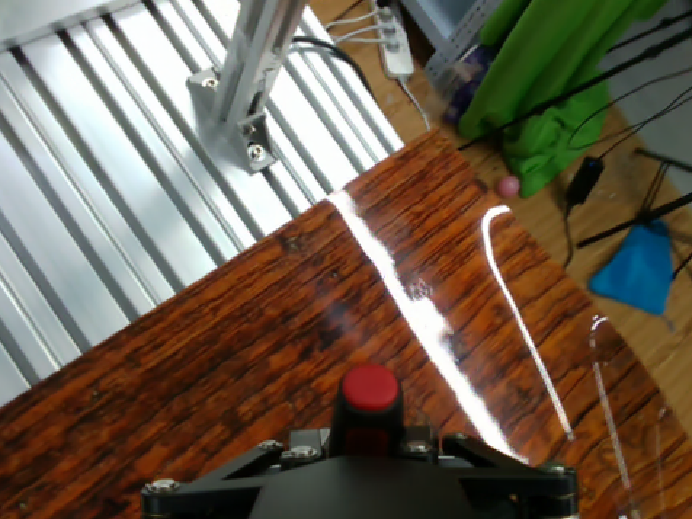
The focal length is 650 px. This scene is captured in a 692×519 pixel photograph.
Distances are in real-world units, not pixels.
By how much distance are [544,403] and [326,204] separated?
0.274m

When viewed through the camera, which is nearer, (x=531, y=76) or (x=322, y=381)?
(x=322, y=381)

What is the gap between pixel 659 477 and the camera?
1.861 ft

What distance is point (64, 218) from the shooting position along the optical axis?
0.516 metres

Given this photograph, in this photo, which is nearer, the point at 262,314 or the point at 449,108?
the point at 262,314

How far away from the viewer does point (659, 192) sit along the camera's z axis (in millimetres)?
1937

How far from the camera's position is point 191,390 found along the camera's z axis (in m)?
0.508

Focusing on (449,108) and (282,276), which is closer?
(282,276)

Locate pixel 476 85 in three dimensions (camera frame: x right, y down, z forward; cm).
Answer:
(32.3, -43.3, 163.1)

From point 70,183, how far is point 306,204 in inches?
7.52

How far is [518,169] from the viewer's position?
1.781 metres

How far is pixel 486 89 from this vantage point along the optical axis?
61.49 inches

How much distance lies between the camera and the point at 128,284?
51.7 centimetres

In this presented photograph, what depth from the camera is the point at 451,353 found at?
1.933 ft

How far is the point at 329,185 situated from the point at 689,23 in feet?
6.690

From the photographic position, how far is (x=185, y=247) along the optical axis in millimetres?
540

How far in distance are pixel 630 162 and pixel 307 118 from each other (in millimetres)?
1620

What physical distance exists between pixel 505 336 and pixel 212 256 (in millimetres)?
278

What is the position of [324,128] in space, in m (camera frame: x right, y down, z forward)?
(-0.020, -0.122, 0.616)

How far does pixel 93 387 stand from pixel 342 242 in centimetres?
23.4

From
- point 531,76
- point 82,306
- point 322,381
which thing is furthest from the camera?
point 531,76

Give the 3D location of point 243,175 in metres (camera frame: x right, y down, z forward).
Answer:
(-0.089, -0.073, 0.575)

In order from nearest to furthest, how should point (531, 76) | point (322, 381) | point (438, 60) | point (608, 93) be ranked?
point (322, 381) → point (531, 76) → point (438, 60) → point (608, 93)
